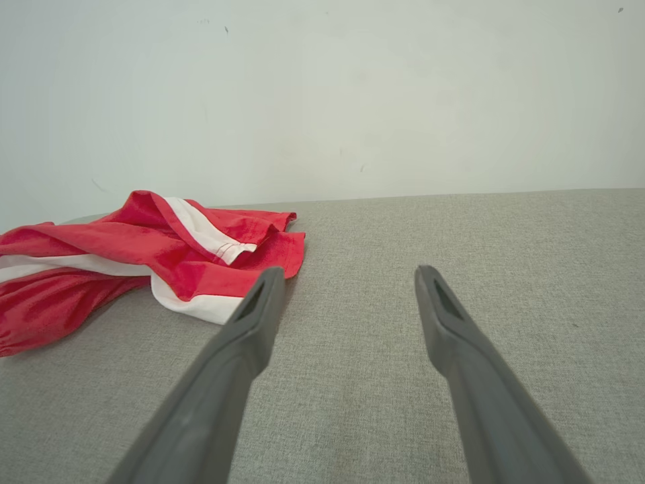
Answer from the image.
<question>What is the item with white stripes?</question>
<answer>It is a piece of soft fabric, probably a garment.</answer>
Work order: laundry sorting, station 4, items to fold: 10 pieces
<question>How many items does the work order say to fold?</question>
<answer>10 pieces</answer>
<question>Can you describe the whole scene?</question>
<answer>A crumpled piece of red and white fabric lies on a grey, cloth-like surface on the left side of the view. A plain pale wall stands behind it. Two dark gripper fingers reach in from the bottom of the photo.</answer>
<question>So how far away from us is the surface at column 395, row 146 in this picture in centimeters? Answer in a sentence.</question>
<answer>It's 53.7 centimetres away.</answer>
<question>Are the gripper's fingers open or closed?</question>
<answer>The fingers are open, with a gap between them.</answer>
